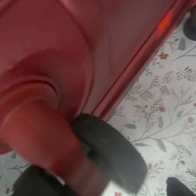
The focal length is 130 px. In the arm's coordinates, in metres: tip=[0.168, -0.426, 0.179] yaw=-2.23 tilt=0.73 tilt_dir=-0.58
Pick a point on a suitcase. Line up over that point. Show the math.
Suitcase: at (17, 42)
Spot straight below the gripper: (106, 184)
Gap right in the image ≈ -0.028 m
Gap up in the image ≈ 0.058 m
Image right, in the arm's axes = (cos(yaw), sin(yaw)) = (cos(-2.23), sin(-2.23)) = (-0.612, -0.790)
Image up, in the arm's axes = (-sin(yaw), cos(yaw)) = (0.790, -0.612)
Move = gap right · image right + gap up · image up = -0.028 · (-0.612, -0.790) + 0.058 · (0.790, -0.612) = (0.063, -0.013) m
Goal = tip + move = (0.168, -0.426) + (0.063, -0.013) = (0.231, -0.439) m
Distance to move = √(0.063² + (-0.013)²) = 0.064 m
Lined up before the move (within 0.02 m)? 0.064 ≥ 0.02, so no
